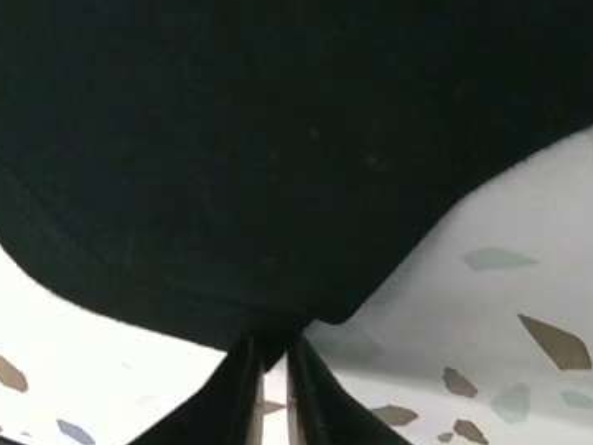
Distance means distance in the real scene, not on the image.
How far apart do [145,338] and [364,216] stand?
7.8 cm

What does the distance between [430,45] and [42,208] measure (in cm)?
8.9

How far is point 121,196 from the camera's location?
0.417 feet

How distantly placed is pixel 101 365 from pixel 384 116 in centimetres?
11.9

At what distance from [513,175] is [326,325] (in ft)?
0.177

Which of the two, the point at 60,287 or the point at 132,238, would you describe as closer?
the point at 132,238

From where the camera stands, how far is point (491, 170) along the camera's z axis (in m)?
0.101

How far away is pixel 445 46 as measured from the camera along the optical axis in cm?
9.0

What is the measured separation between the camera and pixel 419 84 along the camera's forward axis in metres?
0.094

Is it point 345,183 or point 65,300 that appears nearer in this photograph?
point 345,183

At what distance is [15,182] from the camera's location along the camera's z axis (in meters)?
0.134

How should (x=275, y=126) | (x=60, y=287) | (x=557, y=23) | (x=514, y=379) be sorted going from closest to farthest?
(x=557, y=23)
(x=275, y=126)
(x=514, y=379)
(x=60, y=287)

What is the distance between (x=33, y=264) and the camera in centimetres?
15.3

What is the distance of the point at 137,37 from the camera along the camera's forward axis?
10.3cm

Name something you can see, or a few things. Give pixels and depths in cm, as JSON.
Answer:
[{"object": "cloth", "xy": [233, 66], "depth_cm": 10.1}]

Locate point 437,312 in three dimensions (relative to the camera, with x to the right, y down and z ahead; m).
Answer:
(0.028, 0.018, 0.127)

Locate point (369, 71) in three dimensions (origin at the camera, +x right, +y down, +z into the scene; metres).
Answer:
(0.010, -0.021, 0.095)

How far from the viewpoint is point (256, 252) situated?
0.126 m
